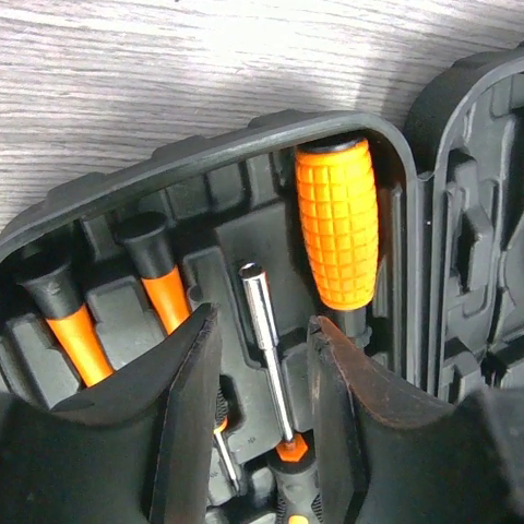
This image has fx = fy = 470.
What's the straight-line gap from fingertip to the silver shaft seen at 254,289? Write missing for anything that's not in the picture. 1.2 cm
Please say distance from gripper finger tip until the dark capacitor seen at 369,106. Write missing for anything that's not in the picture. missing
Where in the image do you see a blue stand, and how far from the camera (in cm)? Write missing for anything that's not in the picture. missing
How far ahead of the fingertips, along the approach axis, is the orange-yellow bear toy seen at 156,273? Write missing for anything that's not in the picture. missing
